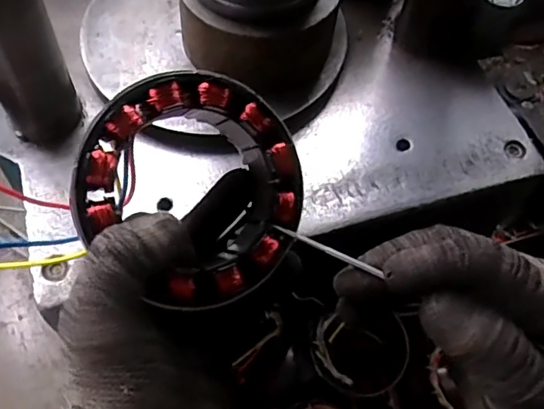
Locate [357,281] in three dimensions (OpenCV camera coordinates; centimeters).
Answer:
(4.2, 3.8, 27.2)

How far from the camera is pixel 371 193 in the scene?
48.2cm

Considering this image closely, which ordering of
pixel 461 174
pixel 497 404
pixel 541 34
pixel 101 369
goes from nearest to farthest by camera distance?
pixel 101 369 < pixel 497 404 < pixel 461 174 < pixel 541 34

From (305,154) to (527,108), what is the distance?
314 mm

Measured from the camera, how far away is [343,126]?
1.686ft

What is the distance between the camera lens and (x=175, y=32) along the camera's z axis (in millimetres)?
531

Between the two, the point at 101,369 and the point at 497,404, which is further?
the point at 497,404

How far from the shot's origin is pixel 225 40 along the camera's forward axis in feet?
1.47

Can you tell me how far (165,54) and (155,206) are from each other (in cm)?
15.9

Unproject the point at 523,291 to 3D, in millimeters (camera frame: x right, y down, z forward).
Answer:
(107, 37, 240)

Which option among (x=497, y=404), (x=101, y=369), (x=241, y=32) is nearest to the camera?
(x=101, y=369)

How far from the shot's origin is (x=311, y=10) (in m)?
0.46

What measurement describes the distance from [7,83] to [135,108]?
22.8 centimetres

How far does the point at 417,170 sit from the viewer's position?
49.6 cm

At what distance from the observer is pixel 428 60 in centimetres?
56.7

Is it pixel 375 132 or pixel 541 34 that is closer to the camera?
pixel 375 132

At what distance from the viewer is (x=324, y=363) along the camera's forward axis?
0.66 meters

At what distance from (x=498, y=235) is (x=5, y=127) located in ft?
1.86

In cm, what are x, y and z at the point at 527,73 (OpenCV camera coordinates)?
(31.1, -16.0, 67.5)

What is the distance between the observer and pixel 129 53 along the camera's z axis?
1.685 feet

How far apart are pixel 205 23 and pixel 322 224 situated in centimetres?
19.7

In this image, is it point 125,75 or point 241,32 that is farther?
point 125,75

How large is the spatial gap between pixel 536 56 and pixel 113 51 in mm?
524
